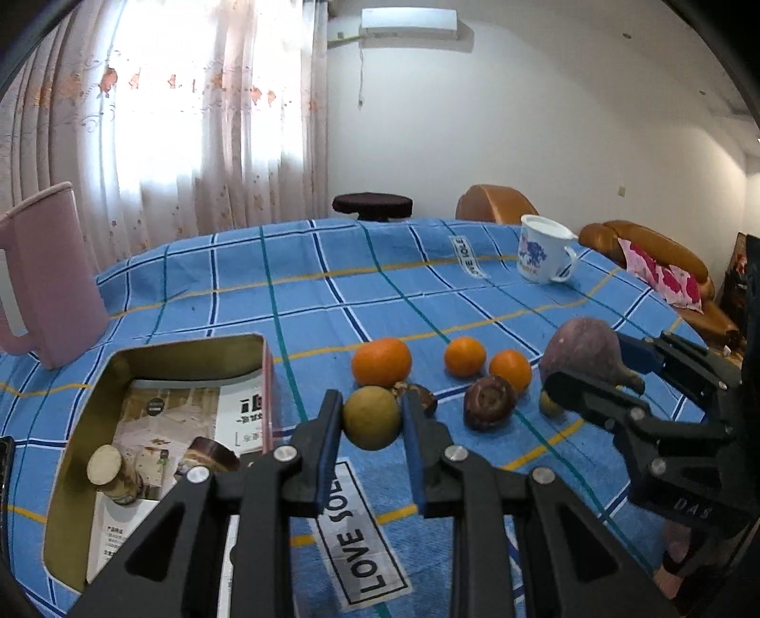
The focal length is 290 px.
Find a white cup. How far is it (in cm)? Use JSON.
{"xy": [545, 254], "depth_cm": 39.6}
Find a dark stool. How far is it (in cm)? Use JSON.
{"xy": [373, 207], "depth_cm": 192.0}
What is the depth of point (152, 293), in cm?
32.5
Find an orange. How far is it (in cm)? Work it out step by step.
Position in the image: (384, 361)
Edge pixels: (351, 362), (412, 362)
Apparent size = 412 - 351 = 61 px
Physical size ≈ 4.5 cm
Depth = focal length * physical size / apparent size = 290 * 4.5 / 61 = 21.4 cm
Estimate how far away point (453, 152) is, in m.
2.050
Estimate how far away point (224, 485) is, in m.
0.065
